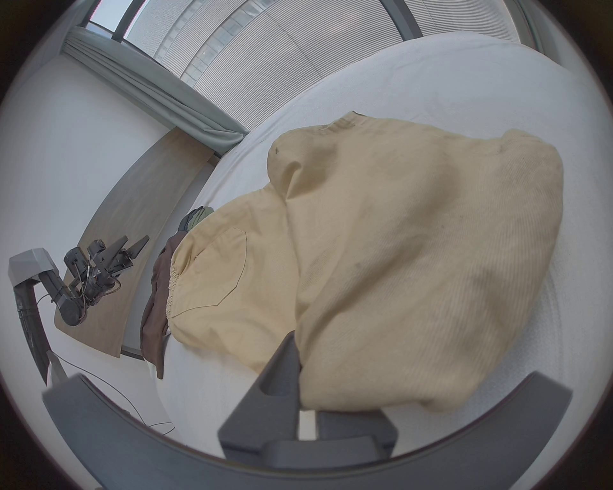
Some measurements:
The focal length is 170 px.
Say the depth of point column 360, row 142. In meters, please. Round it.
About 0.19 m from the camera.

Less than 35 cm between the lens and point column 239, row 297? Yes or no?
Yes

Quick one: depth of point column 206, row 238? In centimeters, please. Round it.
I'd say 31 cm.

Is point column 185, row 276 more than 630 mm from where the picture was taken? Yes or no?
No

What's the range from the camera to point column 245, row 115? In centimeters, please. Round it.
98 cm, roughly.

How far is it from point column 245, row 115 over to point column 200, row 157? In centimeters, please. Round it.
Somewhere around 45 cm.

